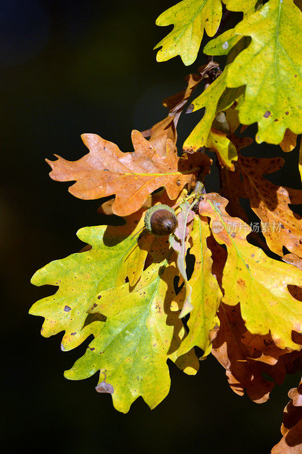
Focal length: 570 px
From this photo, how wide is the dried curled leaf at [127, 172]?

Roughly 1.9 in.

Would you mind estimating how wide the acorn at [160, 220] is?

Roughly 0.7 in.

What is the true length of the dried curled leaf at [127, 172], not its size in pixels?

Roughly 3.6 in.

Would the green oak leaf at [137, 340] make it through a 1 in-wide passage? Reply YES or NO.

NO.

So how far away from us is the green oak leaf at [137, 340] in this picture?

Roughly 12.8 in.

